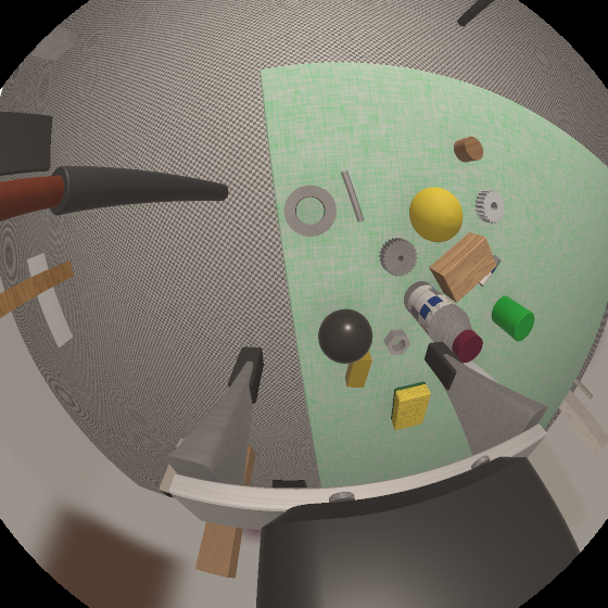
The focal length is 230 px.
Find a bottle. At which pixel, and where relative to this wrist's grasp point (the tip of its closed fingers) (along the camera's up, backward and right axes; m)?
(443,320), offset (0.009, -0.092, 0.116)

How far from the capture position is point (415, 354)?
0.33m

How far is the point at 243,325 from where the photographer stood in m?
1.30

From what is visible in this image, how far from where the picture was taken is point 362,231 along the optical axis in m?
0.26

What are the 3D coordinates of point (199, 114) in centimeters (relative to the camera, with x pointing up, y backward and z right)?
(97.0, -81.7, -53.6)

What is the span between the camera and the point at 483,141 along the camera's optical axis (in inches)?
7.61

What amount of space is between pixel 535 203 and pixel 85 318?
2495 mm

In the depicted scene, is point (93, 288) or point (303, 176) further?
point (93, 288)

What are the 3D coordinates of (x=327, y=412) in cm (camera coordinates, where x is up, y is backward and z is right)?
(-19.3, -38.1, 4.2)

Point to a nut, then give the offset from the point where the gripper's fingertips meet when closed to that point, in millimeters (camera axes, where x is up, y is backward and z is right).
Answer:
[399, 346], offset (-37, -205, 116)

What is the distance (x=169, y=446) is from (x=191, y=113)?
3.03 m

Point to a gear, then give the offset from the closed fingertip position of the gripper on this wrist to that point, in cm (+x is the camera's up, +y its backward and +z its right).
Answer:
(392, 256), offset (8.0, -14.4, 8.0)

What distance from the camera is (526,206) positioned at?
22.2 centimetres

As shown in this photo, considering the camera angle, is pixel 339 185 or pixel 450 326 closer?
pixel 450 326

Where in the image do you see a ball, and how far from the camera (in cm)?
[345,336], 24.4 cm

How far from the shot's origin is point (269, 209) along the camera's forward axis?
1038 millimetres

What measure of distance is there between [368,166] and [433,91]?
0.516 feet

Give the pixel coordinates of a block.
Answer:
(358, 371)

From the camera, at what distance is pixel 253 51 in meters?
0.66

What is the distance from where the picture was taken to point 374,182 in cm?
23.4

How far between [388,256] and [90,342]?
2.35 metres
